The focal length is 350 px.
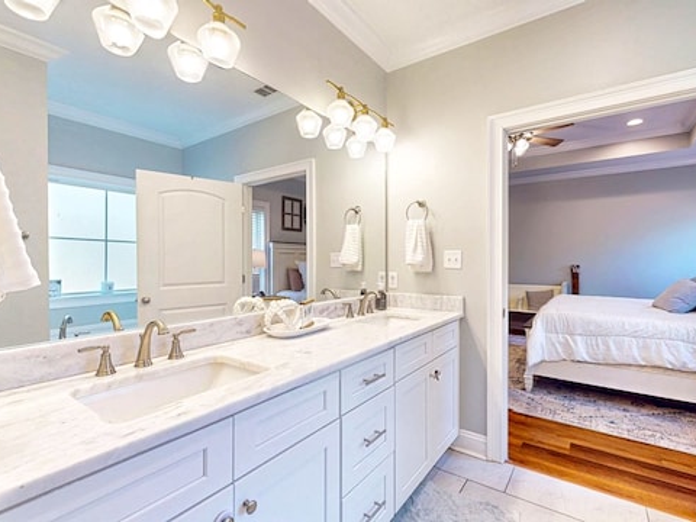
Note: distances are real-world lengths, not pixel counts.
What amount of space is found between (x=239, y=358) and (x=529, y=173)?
18.0ft

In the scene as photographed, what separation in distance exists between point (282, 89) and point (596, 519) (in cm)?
256

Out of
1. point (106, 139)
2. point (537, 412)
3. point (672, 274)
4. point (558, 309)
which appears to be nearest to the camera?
point (106, 139)

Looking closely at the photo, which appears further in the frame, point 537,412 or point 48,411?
point 537,412

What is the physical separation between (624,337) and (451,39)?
103 inches

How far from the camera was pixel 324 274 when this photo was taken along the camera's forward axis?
7.04 ft

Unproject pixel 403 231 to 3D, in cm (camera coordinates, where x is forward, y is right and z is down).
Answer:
(238, 39, -20)

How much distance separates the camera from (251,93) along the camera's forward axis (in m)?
1.67

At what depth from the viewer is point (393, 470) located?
149 cm

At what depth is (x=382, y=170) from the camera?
8.01ft

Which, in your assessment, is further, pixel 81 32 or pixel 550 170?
pixel 550 170

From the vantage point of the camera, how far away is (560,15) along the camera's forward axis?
1823 mm

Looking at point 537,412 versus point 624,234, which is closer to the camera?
point 537,412

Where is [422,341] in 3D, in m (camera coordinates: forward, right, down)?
(1.73, 0.38, 0.40)

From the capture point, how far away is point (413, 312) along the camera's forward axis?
7.35 ft

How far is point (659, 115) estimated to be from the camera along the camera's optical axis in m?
3.41

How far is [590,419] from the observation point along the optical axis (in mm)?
2524

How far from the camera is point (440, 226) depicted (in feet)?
7.35

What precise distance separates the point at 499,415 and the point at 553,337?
4.51 ft

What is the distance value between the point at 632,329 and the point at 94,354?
347 cm

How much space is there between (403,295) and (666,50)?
1.84 metres

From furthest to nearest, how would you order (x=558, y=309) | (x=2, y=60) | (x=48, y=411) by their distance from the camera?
(x=558, y=309), (x=2, y=60), (x=48, y=411)

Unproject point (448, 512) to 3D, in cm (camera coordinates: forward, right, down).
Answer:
(164, 48, 120)
